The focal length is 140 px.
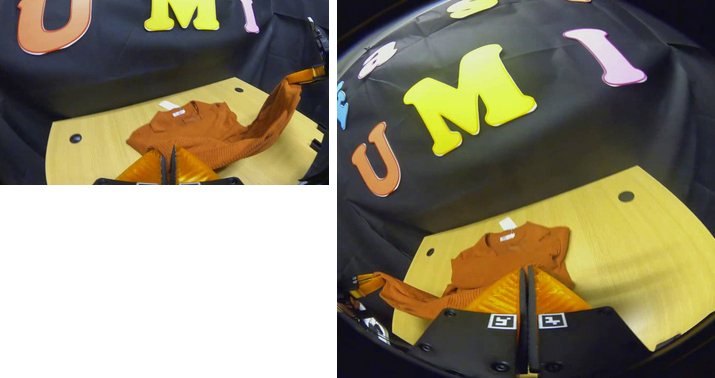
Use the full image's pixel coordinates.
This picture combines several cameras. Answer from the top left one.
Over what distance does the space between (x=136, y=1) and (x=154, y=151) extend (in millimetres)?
506

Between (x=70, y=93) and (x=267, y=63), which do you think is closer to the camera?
(x=70, y=93)

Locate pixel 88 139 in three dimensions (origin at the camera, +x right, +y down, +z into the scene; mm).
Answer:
(-282, 198, 425)

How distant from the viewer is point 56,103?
0.458 meters

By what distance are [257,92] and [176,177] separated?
82.6 centimetres

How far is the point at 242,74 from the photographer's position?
32.73 inches

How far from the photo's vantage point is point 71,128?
0.463m

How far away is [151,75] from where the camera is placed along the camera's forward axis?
0.560m

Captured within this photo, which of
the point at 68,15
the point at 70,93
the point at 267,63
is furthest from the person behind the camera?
the point at 267,63

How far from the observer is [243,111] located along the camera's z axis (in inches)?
21.72

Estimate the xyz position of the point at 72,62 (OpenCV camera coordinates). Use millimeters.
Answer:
(-320, -118, 389)

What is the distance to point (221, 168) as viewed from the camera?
30.2cm

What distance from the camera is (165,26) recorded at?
1.511 feet

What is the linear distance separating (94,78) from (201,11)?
536 mm

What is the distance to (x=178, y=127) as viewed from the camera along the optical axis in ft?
1.541

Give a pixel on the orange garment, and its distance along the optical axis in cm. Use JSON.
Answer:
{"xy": [205, 130], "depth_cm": 44.5}

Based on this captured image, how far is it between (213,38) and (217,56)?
0.122 meters

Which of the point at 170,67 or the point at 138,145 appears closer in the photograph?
the point at 138,145
